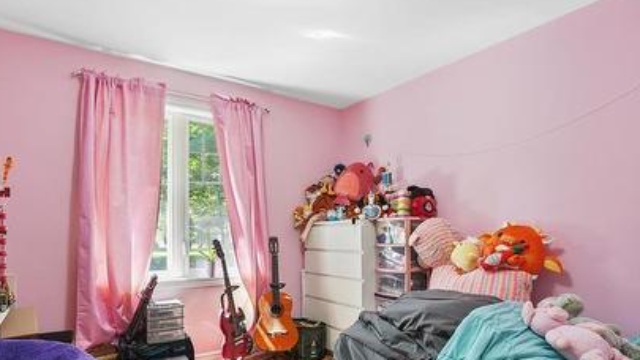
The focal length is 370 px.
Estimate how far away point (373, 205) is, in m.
2.93
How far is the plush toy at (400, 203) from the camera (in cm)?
278.5
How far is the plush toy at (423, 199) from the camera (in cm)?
277.7
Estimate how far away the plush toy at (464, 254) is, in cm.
232.9
